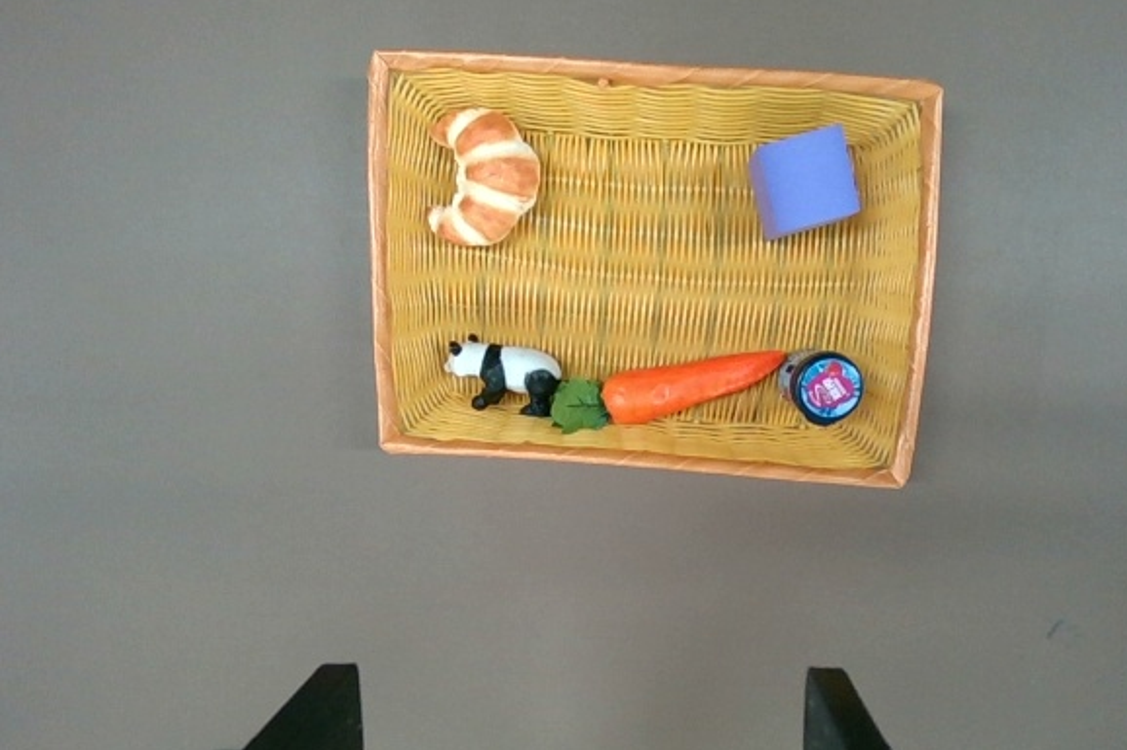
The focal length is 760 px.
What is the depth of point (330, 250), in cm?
60.3
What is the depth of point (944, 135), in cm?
57.5
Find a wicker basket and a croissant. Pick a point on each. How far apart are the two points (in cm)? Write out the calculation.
Wicker basket: pixel (638, 263), depth ≈ 59.6 cm
Croissant: pixel (500, 170), depth ≈ 54.1 cm
Gap in the image plane ≈ 11.4 cm
Depth gap = 59.6 − 54.1 = 5.5 cm
Straight-line distance = √(gap in the image plane² + depth gap²) = √(11.4² + 5.5²) = 12.7 cm
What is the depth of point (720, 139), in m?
0.573
